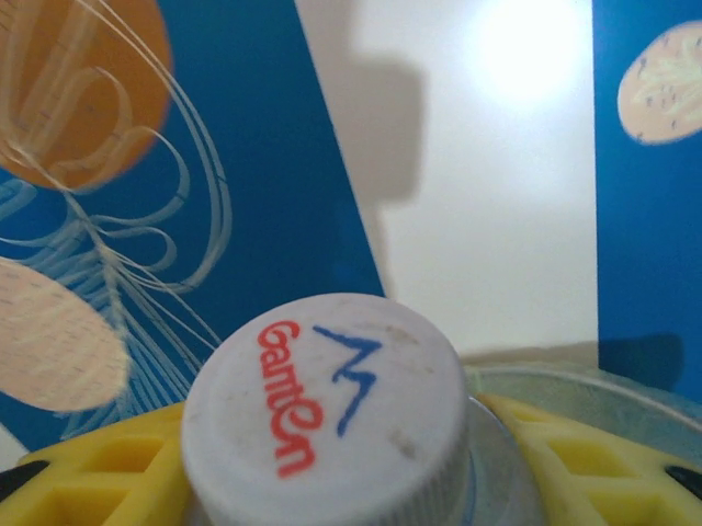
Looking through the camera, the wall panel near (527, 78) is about 7.8 inches away.
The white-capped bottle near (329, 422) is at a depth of 2.3 inches.
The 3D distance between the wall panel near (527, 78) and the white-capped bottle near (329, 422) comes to 7.7 inches.
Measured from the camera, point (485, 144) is 8.5 inches away.
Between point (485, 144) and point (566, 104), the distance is 1.6 inches.
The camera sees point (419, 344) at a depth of 2.8 inches.
